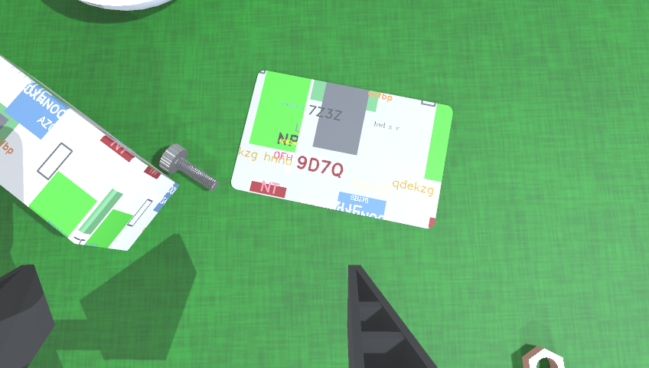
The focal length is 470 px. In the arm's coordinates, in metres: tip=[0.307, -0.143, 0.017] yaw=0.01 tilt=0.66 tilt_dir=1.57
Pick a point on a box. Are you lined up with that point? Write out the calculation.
Box: at (73, 166)
Going straight down, the gripper lands at: (257, 287)
Error right in the image ≈ -0.056 m
Error up in the image ≈ 0.041 m
Image right, in the arm's axes = (cos(yaw), sin(yaw)) = (cos(0.01), sin(0.01)) = (1.000, 0.010)
Image up, in the arm's axes = (-sin(yaw), cos(yaw)) = (-0.010, 1.000)
Move = error right × image right + error up × image up = -0.056 × (1.000, 0.010) + 0.041 × (-0.010, 1.000) = (-0.056, 0.040) m
New position = tip + move = (0.307, -0.143) + (-0.056, 0.040) = (0.251, -0.103) m
Distance to move = √((-0.056)² + 0.040²) = 0.069 m
Lined up (within 0.02 m)? 0.069 ≥ 0.02, so no
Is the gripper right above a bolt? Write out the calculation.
Bolt: at (180, 162)
Going straight down, the gripper lands at: (257, 287)
Error right in the image ≈ -0.032 m
Error up in the image ≈ 0.049 m
Image right, in the arm's axes = (cos(yaw), sin(yaw)) = (cos(0.01), sin(0.01)) = (1.000, 0.010)
Image up, in the arm's axes = (-sin(yaw), cos(yaw)) = (-0.010, 1.000)
Move = error right × image right + error up × image up = -0.032 × (1.000, 0.010) + 0.049 × (-0.010, 1.000) = (-0.032, 0.049) m
New position = tip + move = (0.307, -0.143) + (-0.032, 0.049) = (0.275, -0.094) m
Distance to move = √((-0.032)² + 0.049²) = 0.059 m
Lined up (within 0.02 m)? 0.059 ≥ 0.02, so no
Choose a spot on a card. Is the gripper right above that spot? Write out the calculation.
Card: at (344, 149)
Going straight down, the gripper lands at: (257, 287)
Error right in the image ≈ 0.036 m
Error up in the image ≈ 0.057 m
Image right, in the arm's axes = (cos(yaw), sin(yaw)) = (cos(0.01), sin(0.01)) = (1.000, 0.010)
Image up, in the arm's axes = (-sin(yaw), cos(yaw)) = (-0.010, 1.000)
Move = error right × image right + error up × image up = 0.036 × (1.000, 0.010) + 0.057 × (-0.010, 1.000) = (0.035, 0.057) m
New position = tip + move = (0.307, -0.143) + (0.035, 0.057) = (0.342, -0.086) m
Distance to move = √(0.035² + 0.057²) = 0.067 m
Lined up (within 0.02 m)? 0.067 ≥ 0.02, so no
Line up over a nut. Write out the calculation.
Nut: at (541, 353)
Going straight down, the gripper lands at: (257, 287)
Error right in the image ≈ 0.108 m
Error up in the image ≈ -0.024 m
Image right, in the arm's axes = (cos(yaw), sin(yaw)) = (cos(0.01), sin(0.01)) = (1.000, 0.010)
Image up, in the arm's axes = (-sin(yaw), cos(yaw)) = (-0.010, 1.000)
Move = error right × image right + error up × image up = 0.108 × (1.000, 0.010) + (-0.024) × (-0.010, 1.000) = (0.108, -0.023) m
New position = tip + move = (0.307, -0.143) + (0.108, -0.023) = (0.415, -0.166) m
Distance to move = √(0.108² + (-0.023)²) = 0.110 m
Already lined up (within 0.02 m)? 0.110 ≥ 0.02, so no
